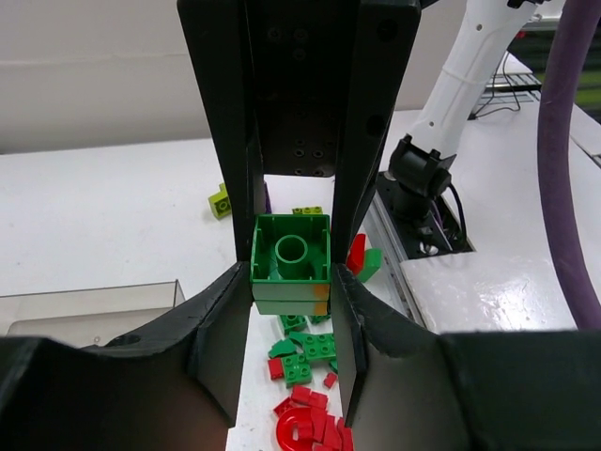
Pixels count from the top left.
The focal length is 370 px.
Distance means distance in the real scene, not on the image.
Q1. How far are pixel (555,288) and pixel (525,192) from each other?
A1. Straight-line distance, pixel (555,288) to pixel (525,192): 216 mm.

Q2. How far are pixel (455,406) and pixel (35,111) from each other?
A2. Straight-line distance, pixel (455,406) to pixel (35,111): 870 mm.

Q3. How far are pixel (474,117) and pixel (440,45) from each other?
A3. Straight-line distance, pixel (474,117) to pixel (440,45): 200 mm.

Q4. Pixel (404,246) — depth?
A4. Seen from the camera, pixel (404,246) lies at a depth of 589 mm.

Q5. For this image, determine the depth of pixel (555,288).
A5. Along the camera's viewing axis, pixel (555,288) is 555 mm out.

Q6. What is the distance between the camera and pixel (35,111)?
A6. The z-distance from the camera to pixel (35,111) is 687 mm.

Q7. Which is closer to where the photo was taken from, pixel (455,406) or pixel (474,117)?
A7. Looking at pixel (455,406) and pixel (474,117), the camera sits closer to pixel (455,406).

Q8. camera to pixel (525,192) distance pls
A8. Pixel (525,192) has a depth from the camera of 692 mm.

